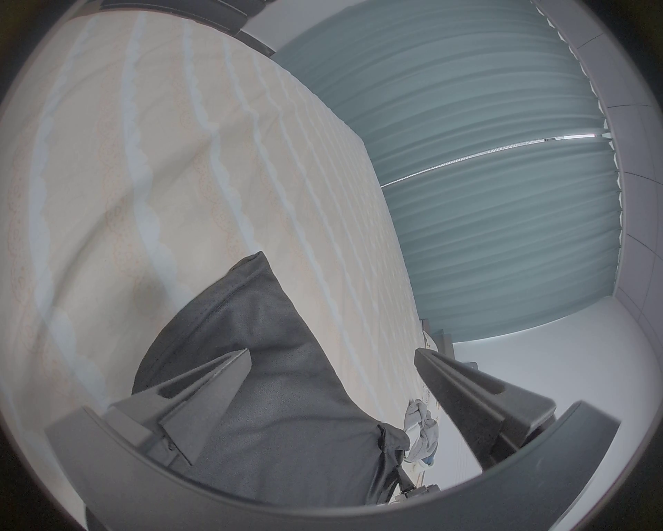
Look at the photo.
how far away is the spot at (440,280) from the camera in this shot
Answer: 137.9 centimeters
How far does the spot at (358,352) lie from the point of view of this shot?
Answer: 28.9 centimeters
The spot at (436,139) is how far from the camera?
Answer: 97.5 centimeters
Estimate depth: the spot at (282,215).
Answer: 20.2 centimeters
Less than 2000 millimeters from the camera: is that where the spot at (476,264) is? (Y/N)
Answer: Y
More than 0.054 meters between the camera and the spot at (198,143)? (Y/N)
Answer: Y
